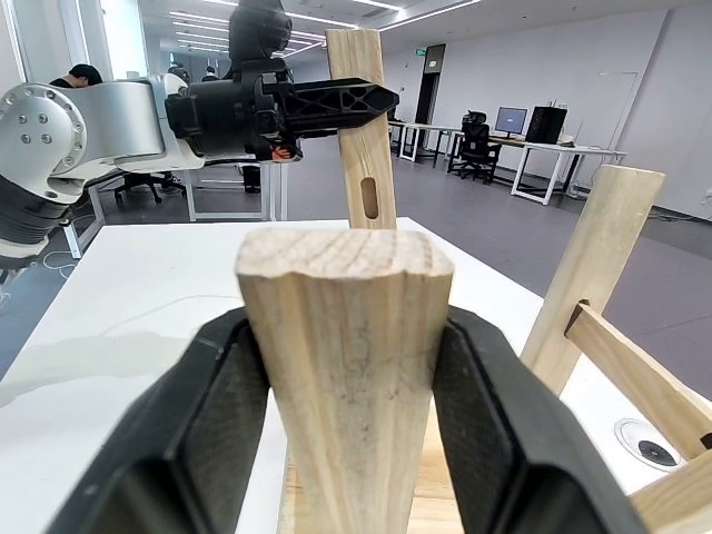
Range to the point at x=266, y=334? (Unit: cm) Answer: 7.3 cm
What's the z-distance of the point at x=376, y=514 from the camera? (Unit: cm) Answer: 11.2 cm
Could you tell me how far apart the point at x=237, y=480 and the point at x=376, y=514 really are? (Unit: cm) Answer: 6.3 cm
